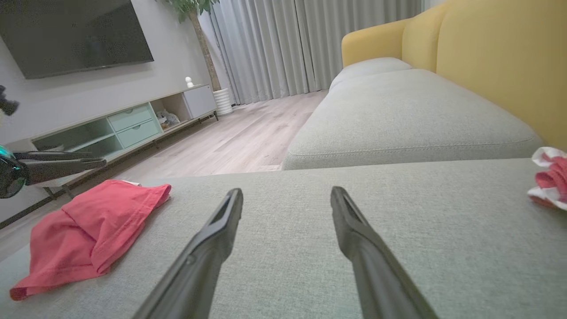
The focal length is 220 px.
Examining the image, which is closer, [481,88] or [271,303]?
[271,303]

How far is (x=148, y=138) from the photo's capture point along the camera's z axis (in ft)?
6.758

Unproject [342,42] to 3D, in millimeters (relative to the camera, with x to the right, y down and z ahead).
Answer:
(650, -1490, 2383)

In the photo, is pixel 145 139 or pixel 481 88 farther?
pixel 145 139

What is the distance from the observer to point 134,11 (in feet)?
7.139

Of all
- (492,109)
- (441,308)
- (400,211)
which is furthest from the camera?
(492,109)

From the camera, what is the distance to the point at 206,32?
3302 mm

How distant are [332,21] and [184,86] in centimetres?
216.8

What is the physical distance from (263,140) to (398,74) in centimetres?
103.8

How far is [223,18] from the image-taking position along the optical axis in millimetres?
3304

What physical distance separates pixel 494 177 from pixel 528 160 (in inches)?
3.04

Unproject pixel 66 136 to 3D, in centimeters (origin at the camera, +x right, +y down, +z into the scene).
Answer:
(-174.3, -33.4, 169.1)

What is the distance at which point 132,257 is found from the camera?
256 mm

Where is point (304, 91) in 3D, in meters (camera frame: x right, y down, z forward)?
(0.325, -1.377, 3.481)

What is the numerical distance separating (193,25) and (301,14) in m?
1.470

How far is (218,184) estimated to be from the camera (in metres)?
0.398

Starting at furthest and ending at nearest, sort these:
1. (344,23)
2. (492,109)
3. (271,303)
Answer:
(344,23), (492,109), (271,303)

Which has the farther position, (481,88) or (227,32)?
(227,32)

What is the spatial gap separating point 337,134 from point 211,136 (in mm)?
2000

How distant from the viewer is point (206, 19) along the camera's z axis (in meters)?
3.303

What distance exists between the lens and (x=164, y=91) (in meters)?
2.609

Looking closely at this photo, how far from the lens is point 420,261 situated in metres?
0.172

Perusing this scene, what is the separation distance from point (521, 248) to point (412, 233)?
78 millimetres
